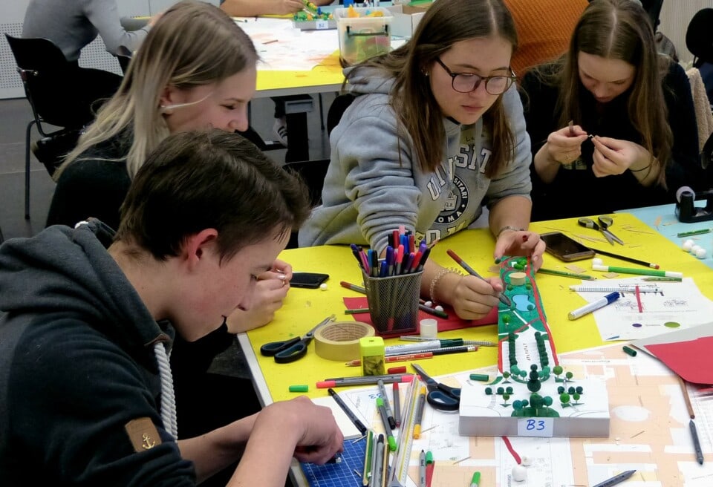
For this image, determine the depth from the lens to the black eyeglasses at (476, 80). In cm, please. Roughly 205.9 cm.
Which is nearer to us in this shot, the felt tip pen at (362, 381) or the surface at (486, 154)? The closer one is the felt tip pen at (362, 381).
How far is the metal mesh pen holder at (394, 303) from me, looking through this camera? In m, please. I'd say 1.854 m.
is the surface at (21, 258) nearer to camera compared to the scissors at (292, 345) Yes.
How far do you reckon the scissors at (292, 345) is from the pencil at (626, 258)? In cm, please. 62.1 cm or so.
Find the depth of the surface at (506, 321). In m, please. Approximately 1.840 m.
